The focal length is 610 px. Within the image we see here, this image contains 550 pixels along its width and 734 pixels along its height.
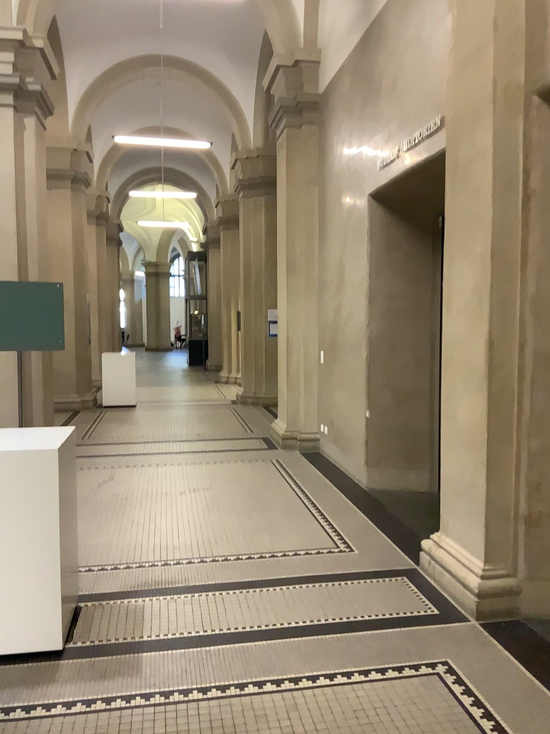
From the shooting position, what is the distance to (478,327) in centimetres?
339

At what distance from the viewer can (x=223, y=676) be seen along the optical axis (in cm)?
272

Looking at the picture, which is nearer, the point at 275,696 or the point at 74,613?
the point at 275,696

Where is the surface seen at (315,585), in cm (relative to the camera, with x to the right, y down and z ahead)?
(25, 135, 367)

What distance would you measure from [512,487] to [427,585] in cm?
82

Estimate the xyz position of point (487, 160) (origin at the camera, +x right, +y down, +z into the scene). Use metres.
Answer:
(1.14, -1.06, 3.27)

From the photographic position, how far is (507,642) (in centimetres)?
303

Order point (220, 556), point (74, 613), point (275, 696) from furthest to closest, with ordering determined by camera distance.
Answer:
point (220, 556)
point (74, 613)
point (275, 696)

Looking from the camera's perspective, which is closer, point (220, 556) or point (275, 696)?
point (275, 696)

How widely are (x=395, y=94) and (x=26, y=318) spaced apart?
125 inches

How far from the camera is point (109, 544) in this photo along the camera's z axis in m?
4.28

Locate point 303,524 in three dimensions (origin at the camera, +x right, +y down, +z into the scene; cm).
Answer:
(23, 127, 468)

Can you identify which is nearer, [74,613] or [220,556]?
[74,613]

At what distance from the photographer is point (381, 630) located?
10.2ft

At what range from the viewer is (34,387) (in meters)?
3.66

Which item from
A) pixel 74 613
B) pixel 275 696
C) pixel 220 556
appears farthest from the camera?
pixel 220 556

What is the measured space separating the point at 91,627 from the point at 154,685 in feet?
2.12

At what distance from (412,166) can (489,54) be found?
4.46 feet

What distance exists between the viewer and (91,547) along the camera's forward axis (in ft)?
13.9

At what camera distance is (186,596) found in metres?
3.52

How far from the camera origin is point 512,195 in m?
3.23

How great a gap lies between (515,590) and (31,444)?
8.62 feet

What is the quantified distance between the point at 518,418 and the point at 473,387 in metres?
0.31
